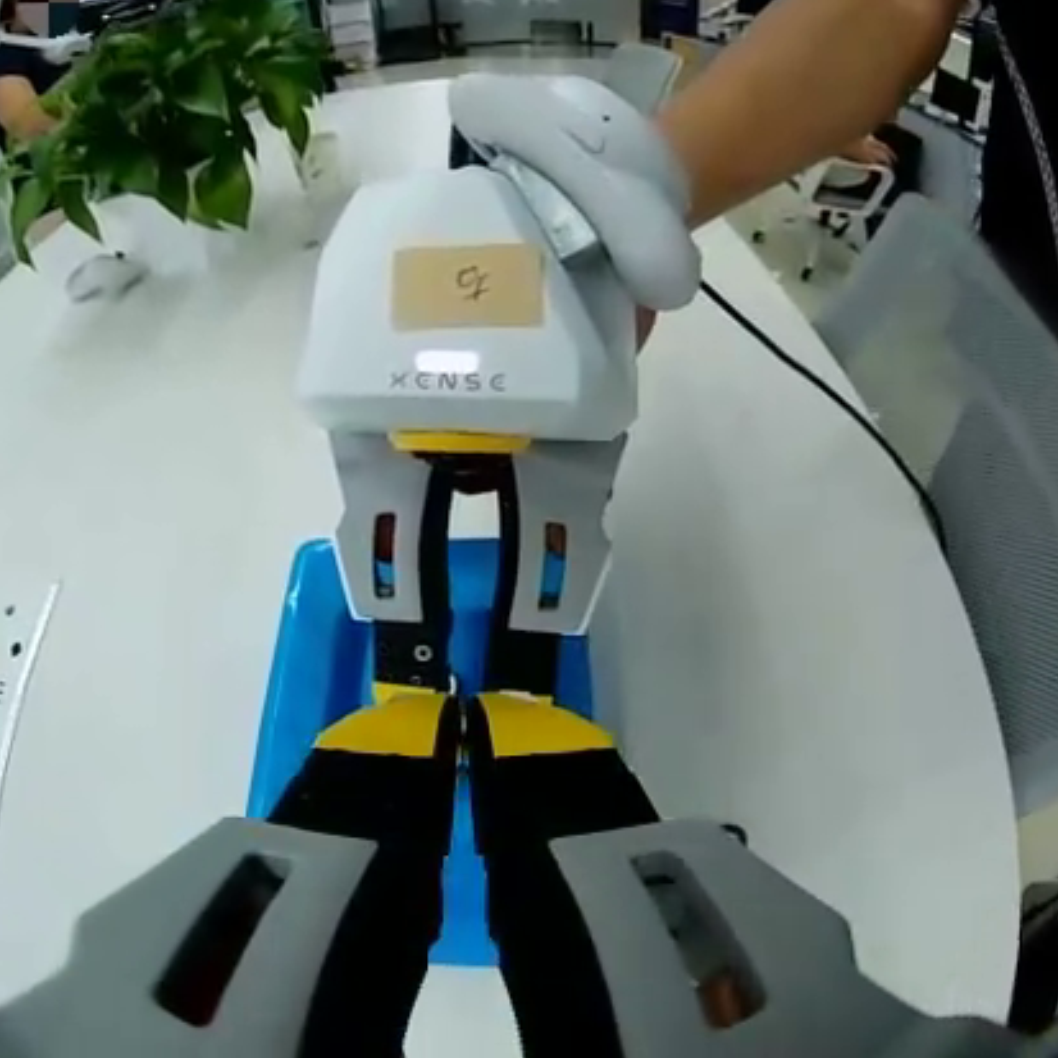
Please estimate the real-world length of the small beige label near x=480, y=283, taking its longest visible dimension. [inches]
I make the small beige label near x=480, y=283 about 1.0 in.
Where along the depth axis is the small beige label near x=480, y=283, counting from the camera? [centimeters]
Somewhere near 8.8 cm.
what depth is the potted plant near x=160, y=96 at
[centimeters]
I'd estimate 32.9 cm.
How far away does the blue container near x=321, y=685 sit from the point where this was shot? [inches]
8.7 in.
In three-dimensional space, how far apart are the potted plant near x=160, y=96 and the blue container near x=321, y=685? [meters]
That's roughly 0.456 m.
